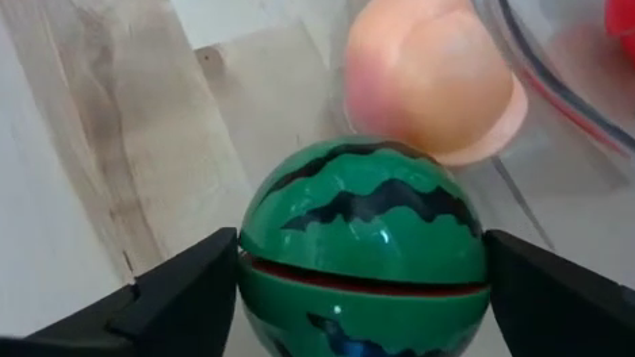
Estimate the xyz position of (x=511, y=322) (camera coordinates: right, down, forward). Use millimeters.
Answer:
(41, 31, 93)

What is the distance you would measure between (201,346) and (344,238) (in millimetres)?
34

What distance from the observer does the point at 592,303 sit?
69 mm

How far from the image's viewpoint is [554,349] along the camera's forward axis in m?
0.079

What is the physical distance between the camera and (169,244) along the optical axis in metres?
0.138

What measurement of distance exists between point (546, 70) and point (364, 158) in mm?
122

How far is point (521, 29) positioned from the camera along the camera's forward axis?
0.183m

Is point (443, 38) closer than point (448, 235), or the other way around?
point (448, 235)

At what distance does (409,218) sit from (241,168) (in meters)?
0.075

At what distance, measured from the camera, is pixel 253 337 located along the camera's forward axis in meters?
0.132

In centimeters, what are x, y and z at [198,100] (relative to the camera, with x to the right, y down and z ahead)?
(-4.2, -2.8, 15.6)

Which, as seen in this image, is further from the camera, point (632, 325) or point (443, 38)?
point (443, 38)

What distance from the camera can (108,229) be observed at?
0.452ft

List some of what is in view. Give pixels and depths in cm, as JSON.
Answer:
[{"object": "striped watermelon", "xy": [363, 267], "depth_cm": 8.8}, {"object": "peach-coloured fruit", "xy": [431, 66], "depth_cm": 11.9}]

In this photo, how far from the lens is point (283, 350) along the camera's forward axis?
9.6 cm

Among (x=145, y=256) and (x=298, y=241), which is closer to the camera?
(x=298, y=241)

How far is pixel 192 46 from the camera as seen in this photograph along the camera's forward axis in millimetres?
163

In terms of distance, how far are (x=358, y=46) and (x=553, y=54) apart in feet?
0.333
